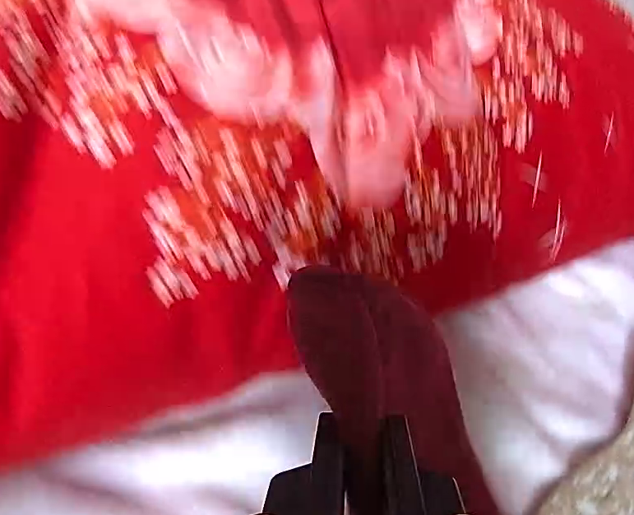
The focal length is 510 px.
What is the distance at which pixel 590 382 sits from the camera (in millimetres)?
275

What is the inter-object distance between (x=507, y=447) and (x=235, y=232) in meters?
0.178

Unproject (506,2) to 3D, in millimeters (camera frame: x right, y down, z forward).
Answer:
(96, -139, 232)

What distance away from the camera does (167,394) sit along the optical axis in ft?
0.521

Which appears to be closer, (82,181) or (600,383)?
(82,181)

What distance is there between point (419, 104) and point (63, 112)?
12.1 cm

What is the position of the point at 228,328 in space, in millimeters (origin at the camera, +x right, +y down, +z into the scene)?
(-28, 22, 157)

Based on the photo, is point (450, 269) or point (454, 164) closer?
point (454, 164)

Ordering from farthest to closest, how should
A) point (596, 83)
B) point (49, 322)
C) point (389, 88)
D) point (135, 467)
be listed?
point (596, 83)
point (135, 467)
point (389, 88)
point (49, 322)

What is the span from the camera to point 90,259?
12.6 centimetres

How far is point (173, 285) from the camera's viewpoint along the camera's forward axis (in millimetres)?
140

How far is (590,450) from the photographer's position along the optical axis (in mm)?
231

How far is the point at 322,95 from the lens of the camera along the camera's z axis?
15.8 cm

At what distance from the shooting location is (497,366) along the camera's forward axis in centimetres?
27.1

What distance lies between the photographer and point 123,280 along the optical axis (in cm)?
13.2

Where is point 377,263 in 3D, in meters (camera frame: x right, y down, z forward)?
(0.022, 0.002, 0.184)

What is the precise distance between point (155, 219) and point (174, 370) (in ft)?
0.159

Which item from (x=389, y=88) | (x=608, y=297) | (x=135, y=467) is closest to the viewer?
(x=389, y=88)

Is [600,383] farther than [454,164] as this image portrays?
Yes

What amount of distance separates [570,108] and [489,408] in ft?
0.538

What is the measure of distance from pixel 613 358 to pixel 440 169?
20.9 cm

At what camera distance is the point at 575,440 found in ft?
0.774

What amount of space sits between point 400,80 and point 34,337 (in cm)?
14.6
